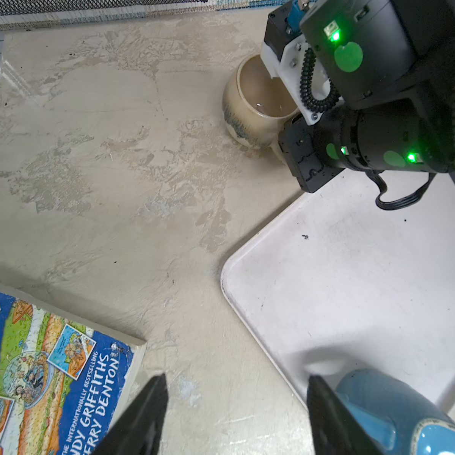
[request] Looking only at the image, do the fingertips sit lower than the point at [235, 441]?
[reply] no
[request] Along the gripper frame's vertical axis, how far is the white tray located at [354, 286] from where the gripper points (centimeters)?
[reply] down: 12.5 centimeters
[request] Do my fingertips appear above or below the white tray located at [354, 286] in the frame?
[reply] below
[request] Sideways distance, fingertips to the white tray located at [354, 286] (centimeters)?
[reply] right: 14.9 centimeters
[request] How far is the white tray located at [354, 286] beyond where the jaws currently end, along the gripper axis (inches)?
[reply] 7.3 inches
